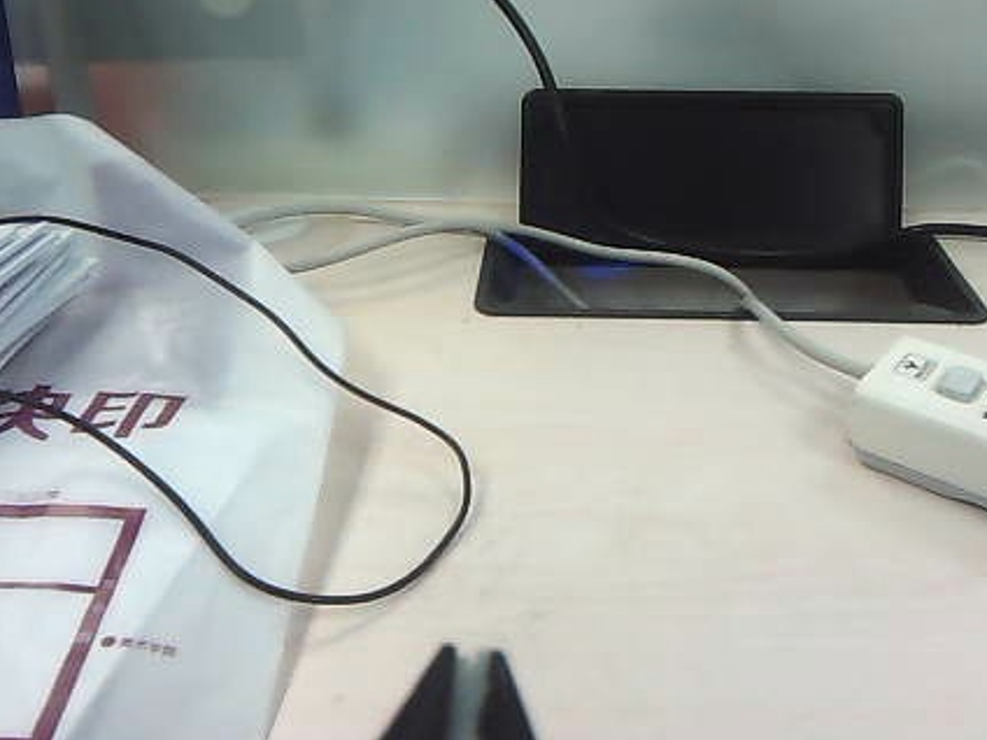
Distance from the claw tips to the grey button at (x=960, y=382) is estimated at 36.2cm.
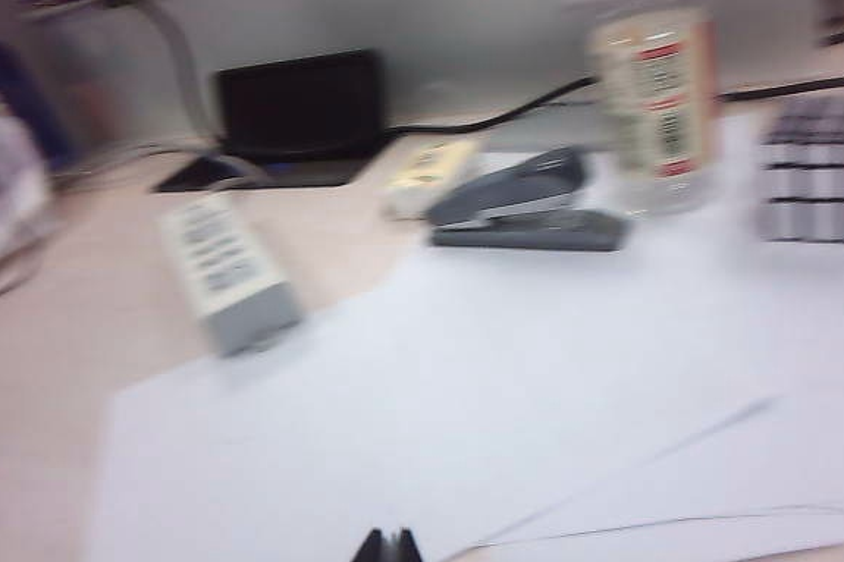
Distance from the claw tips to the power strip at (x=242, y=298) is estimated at 31.9cm.
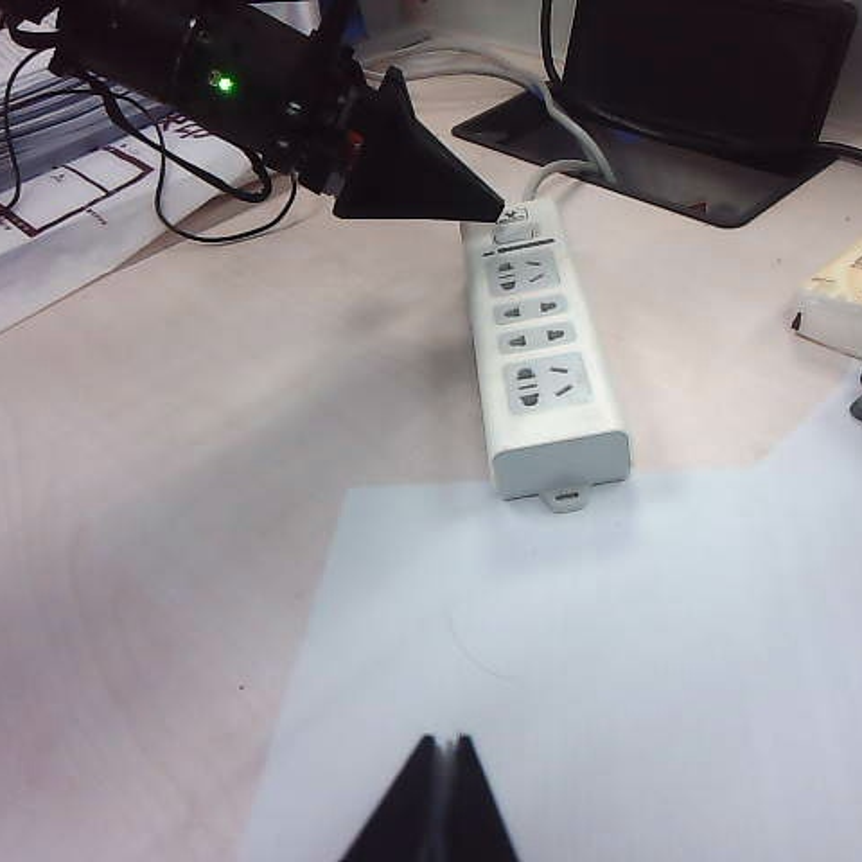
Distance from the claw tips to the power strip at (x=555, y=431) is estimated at 22.5cm.
